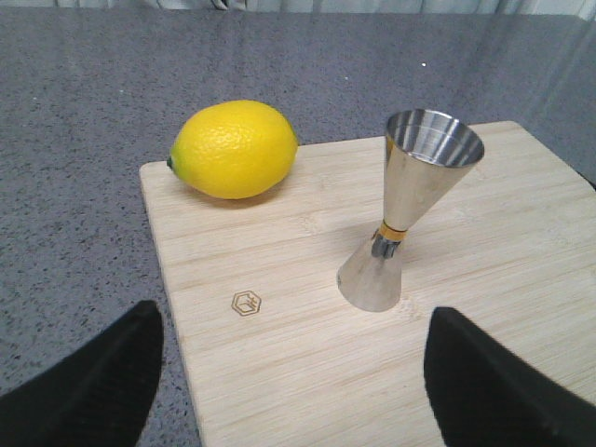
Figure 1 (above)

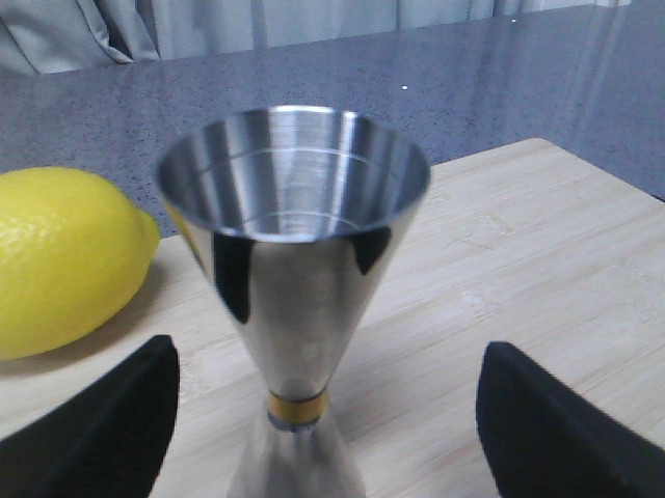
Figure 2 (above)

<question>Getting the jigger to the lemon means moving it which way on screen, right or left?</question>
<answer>left</answer>
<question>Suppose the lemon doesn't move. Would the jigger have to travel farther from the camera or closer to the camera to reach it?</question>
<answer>farther</answer>
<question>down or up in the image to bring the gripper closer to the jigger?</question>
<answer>up</answer>
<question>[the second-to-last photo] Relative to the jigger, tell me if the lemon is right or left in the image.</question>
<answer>left</answer>
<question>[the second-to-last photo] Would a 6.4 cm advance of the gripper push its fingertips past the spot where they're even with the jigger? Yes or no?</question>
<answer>no</answer>
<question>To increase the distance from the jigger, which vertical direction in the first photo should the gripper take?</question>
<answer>down</answer>
